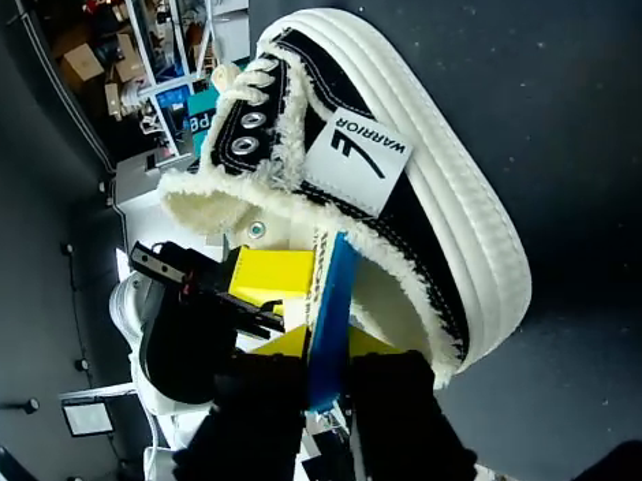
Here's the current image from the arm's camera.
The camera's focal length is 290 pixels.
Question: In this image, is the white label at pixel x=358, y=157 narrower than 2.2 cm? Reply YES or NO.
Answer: NO

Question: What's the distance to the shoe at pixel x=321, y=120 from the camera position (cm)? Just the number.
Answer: 11.9

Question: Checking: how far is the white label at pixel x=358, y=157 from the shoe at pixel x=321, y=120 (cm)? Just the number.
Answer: 2.9

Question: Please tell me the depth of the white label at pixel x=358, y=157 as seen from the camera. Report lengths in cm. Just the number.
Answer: 10.2

